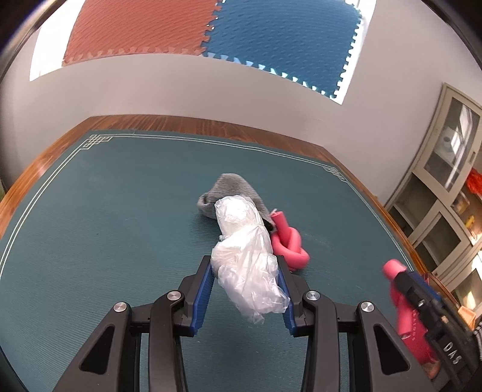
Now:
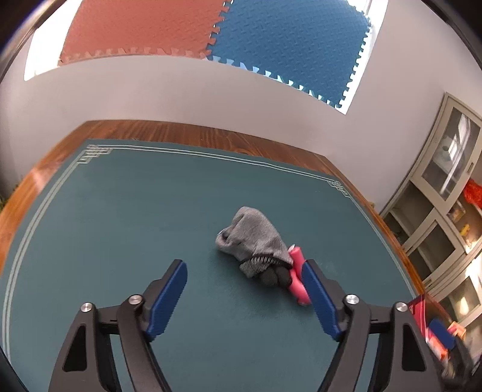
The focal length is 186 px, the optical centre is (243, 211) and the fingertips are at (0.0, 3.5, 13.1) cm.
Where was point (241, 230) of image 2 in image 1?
[219, 188]
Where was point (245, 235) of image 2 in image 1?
[223, 193]
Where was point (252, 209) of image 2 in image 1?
[233, 174]
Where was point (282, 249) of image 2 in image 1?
[264, 212]
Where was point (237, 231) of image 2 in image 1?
[215, 190]
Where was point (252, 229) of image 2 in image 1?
[231, 190]
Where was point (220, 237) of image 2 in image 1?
[201, 200]
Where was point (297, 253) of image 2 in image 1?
[279, 216]
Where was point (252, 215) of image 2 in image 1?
[231, 176]
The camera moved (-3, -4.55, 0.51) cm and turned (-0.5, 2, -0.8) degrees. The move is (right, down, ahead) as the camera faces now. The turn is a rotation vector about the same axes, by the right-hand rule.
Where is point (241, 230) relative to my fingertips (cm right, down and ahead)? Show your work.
Same point in image 1: (219, 188)
Lens distortion: small
Without the rotation = (219, 188) rotated by (0.5, -2, 0.8) degrees = (213, 186)
Parallax in y = 186 − 230 = -44 px
Pixels from centre = 186 − 211 = -25 px
Depth = (focal length × move down − pixels from centre × move ahead) ÷ parallax = (186 × (-4.55) − (-25) × 0.51) ÷ (-44) = (-846.3 − (-12.75)) ÷ (-44) = -833.55 ÷ (-44) = 18.9 cm
Right of the camera = (x − centre x) × depth ÷ focal length = (241 − 243) × 18.9 ÷ 186 = -0.2 cm
Down from the camera = (y − centre y) × depth ÷ focal length = (230 − 211) × 18.9 ÷ 186 = 1.9 cm
Offset = (right, down, depth) − fingertips = (-0.2, 1.9, 18.9) − (0.0, 3.5, 13.1) = (-0.2, -1.6, 5.8) cm
Between the fingers? no
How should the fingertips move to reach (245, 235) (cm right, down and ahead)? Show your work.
Same point in image 1: (223, 193)
Lens distortion: small
Without the rotation = (223, 193) rotated by (0.5, -2, 0.8) degrees = (217, 191)
Parallax in y = 191 − 235 = -44 px
Pixels from centre = 191 − 211 = -20 px
Depth = (focal length × move down − pixels from centre × move ahead) ÷ parallax = (186 × (-4.55) − (-20) × 0.51) ÷ (-44) = (-846.3 − (-10.2)) ÷ (-44) = -836.1 ÷ (-44) = 19.0 cm
Right of the camera = (x − centre x) × depth ÷ focal length = (245 − 243) × 19.0 ÷ 186 = 0.2 cm
Down from the camera = (y − centre y) × depth ÷ focal length = (235 − 211) × 19.0 ÷ 186 = 2.5 cm
Offset = (right, down, depth) − fingertips = (0.2, 2.5, 19.0) − (0.0, 3.5, 13.1) = (0.2, -1.0, 5.9) cm
Between the fingers? no
